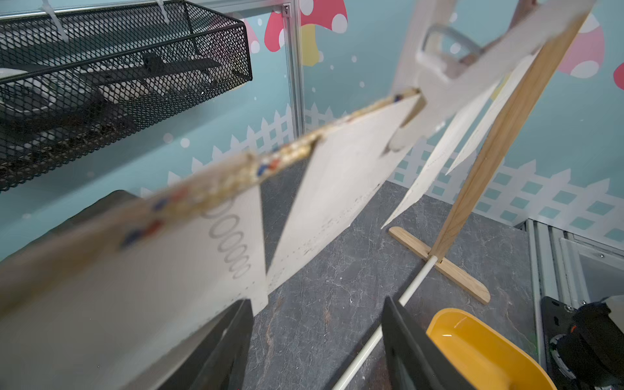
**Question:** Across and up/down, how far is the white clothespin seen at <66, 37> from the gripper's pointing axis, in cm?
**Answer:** 31.9 to the left and 12.5 up

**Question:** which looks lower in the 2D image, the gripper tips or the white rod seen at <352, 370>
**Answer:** the white rod seen at <352, 370>

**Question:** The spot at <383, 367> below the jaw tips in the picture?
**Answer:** yes

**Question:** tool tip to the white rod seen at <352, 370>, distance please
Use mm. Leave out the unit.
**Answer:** 336

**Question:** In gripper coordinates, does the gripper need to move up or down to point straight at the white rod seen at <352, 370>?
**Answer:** down

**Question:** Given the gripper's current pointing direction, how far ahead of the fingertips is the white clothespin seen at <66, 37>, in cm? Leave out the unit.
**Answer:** 26.9

